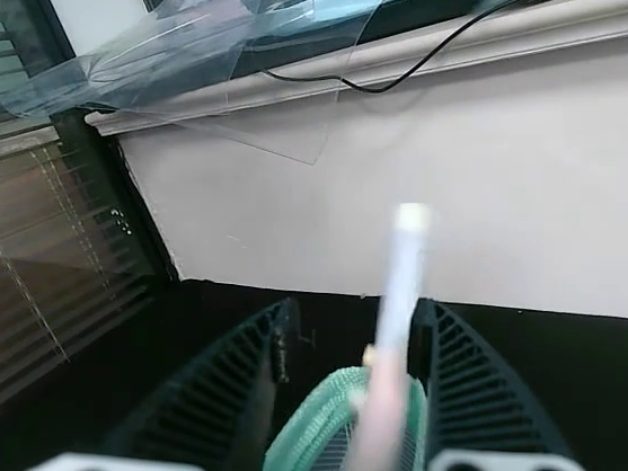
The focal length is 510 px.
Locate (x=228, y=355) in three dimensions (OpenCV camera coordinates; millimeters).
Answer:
(-18, 25, 109)

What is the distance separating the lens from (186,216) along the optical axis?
77.7 centimetres

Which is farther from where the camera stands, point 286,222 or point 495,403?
point 286,222

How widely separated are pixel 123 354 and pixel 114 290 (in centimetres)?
11.9

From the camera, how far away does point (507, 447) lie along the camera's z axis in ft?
0.274

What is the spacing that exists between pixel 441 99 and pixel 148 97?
36.7 centimetres

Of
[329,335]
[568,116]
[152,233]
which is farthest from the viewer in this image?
[152,233]

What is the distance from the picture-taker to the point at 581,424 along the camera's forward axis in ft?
1.222

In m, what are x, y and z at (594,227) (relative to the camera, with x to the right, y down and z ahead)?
(0.245, -0.007, 0.443)

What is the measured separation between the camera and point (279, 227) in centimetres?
67.2

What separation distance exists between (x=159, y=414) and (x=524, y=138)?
42.2 centimetres

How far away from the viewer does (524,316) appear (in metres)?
0.502

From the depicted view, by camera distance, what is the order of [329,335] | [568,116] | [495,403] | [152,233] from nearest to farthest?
[495,403]
[568,116]
[329,335]
[152,233]

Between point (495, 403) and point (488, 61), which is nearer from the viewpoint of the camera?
point (495, 403)

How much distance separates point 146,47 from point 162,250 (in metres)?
0.341

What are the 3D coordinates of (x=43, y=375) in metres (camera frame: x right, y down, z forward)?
(-0.362, 0.188, 0.696)

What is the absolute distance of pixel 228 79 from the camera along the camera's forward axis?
1.865ft

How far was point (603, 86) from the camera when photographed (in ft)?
1.262

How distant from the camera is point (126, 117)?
70.3 cm

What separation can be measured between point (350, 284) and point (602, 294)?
28.5cm

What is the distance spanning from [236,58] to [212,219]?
0.869 ft

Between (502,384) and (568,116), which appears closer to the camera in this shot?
(502,384)

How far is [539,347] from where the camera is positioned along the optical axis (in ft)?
1.499
